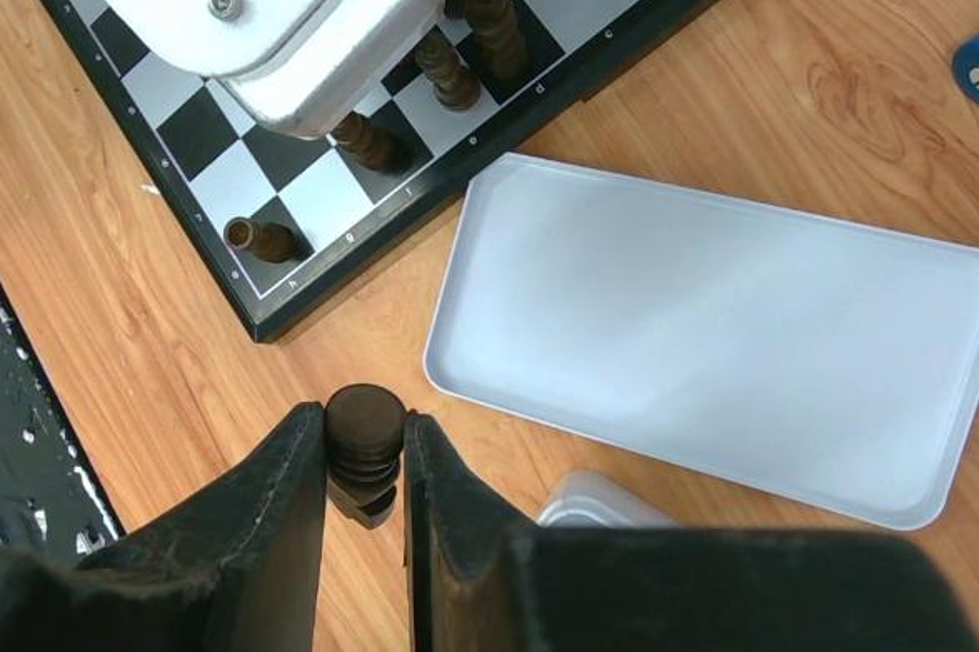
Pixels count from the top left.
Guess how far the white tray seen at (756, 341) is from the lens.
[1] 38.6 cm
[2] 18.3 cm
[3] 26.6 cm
3

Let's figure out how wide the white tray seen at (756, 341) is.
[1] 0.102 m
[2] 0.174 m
1

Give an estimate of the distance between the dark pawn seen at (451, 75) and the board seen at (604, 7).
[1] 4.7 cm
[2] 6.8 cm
2

